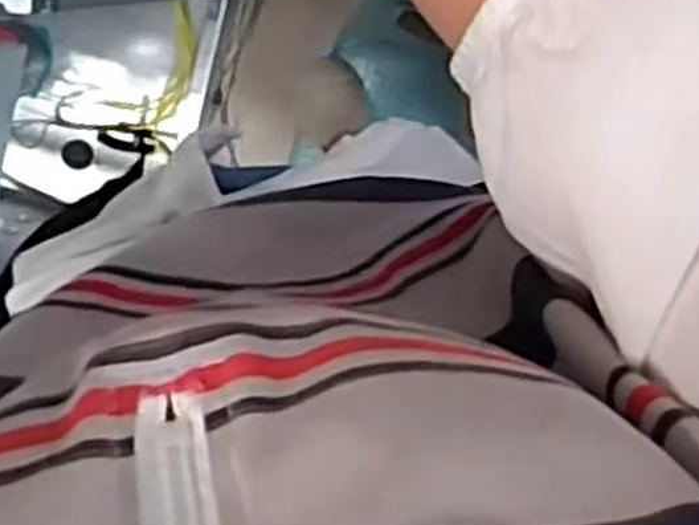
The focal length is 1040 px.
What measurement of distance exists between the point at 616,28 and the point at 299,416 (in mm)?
108

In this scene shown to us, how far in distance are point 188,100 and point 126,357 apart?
1539mm

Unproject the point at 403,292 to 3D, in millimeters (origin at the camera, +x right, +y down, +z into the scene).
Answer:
(19, 9, 350)

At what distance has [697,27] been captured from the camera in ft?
0.71

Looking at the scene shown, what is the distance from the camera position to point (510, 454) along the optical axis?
8.54 inches

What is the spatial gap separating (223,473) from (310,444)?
2.0 cm

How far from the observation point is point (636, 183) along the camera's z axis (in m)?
0.22

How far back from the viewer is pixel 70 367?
0.804 ft

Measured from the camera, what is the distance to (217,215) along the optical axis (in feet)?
1.30

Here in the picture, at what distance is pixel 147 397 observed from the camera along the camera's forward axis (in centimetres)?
24.1

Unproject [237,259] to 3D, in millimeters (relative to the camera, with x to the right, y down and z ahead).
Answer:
(-38, -2, 389)

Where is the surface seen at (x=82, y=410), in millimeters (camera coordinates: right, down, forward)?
(-53, 29, 233)

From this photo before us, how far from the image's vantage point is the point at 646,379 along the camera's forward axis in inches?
9.28

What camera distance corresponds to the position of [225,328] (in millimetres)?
244

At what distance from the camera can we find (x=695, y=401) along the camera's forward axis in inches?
8.79
